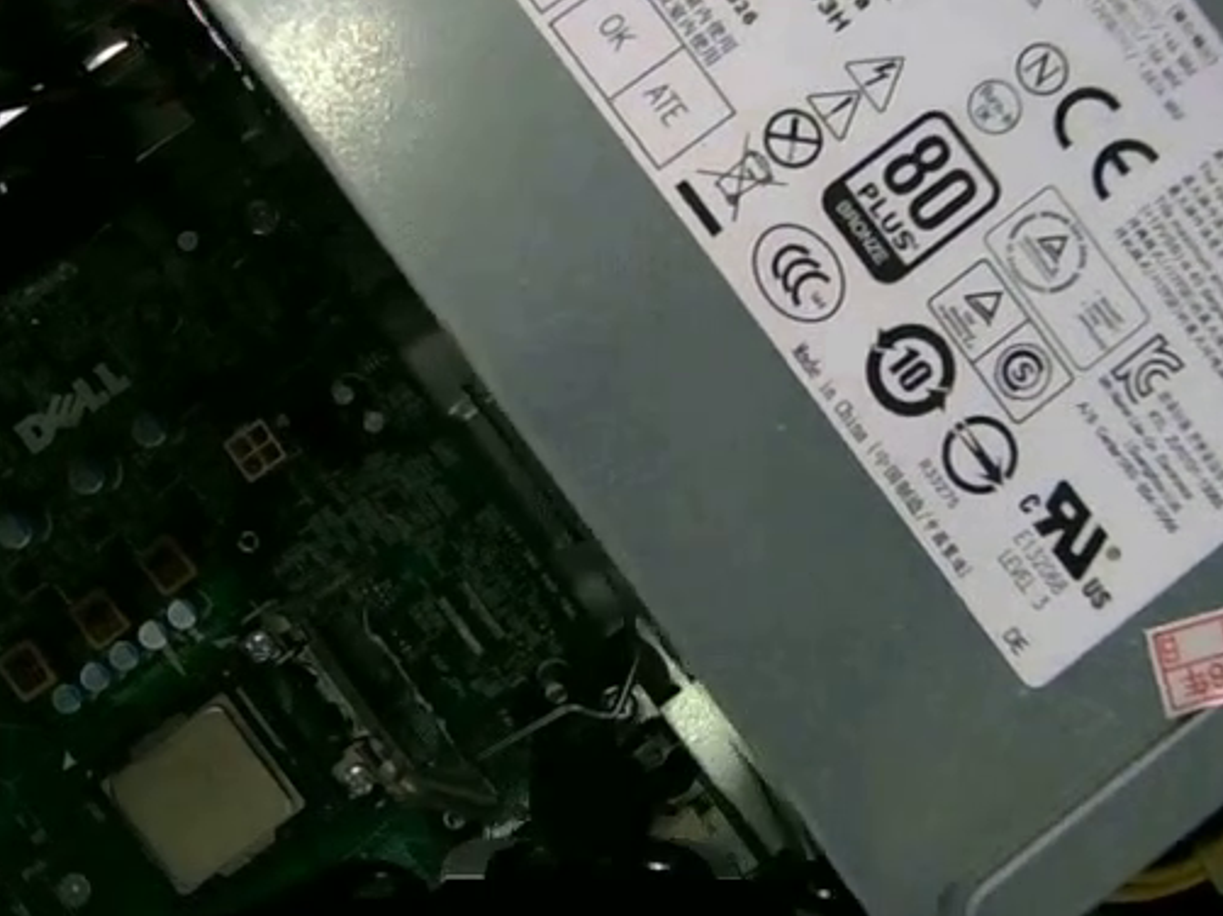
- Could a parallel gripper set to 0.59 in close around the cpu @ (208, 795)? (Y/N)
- N
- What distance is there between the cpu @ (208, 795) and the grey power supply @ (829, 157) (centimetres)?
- 18.8 cm
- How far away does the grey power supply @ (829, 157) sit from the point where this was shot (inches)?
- 2.9 in
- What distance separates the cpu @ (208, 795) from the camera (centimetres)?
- 20.2 cm
